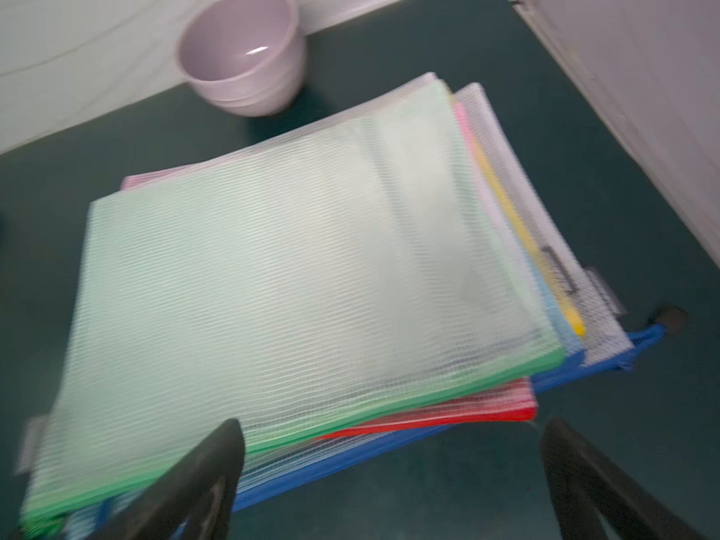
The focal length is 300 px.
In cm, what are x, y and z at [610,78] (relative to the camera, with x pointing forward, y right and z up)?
(25.8, 22.7, 16.2)

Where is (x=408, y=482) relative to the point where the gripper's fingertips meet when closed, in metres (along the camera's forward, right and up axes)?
(0.100, 0.020, -0.077)

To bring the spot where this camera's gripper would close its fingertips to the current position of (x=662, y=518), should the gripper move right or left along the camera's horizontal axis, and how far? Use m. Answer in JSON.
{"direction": "right", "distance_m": 0.048}

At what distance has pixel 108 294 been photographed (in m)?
0.283

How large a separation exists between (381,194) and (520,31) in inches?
9.11

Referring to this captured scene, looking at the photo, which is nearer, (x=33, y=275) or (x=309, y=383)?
(x=309, y=383)

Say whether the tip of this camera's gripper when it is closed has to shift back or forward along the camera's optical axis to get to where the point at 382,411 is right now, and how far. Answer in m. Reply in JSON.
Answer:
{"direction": "forward", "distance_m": 0.090}

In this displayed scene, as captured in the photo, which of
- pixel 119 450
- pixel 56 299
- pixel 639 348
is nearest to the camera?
pixel 639 348

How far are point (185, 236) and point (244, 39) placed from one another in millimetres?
199

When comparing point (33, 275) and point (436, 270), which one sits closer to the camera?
point (436, 270)

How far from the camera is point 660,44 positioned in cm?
22.1

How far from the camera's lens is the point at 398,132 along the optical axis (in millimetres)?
281

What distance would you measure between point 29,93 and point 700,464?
0.699 m

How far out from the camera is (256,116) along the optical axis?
31.0cm

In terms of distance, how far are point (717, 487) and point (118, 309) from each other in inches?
17.24

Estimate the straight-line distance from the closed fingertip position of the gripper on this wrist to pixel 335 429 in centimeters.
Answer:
10.6

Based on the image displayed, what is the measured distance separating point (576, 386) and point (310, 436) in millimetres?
174

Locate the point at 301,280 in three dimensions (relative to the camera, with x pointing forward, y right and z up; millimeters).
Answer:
(247, -46, -7)

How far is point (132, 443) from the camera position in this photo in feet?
0.738

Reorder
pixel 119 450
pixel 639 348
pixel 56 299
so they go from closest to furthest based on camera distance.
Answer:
pixel 639 348
pixel 119 450
pixel 56 299

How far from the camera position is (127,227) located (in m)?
0.308

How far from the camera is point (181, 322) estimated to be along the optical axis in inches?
10.09

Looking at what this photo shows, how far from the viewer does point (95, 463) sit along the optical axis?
0.226m

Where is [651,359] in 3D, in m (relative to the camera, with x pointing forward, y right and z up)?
(0.186, 0.191, -0.055)

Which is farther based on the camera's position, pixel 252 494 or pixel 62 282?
pixel 62 282

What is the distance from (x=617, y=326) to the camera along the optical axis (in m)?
0.186

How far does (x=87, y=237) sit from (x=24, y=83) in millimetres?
215
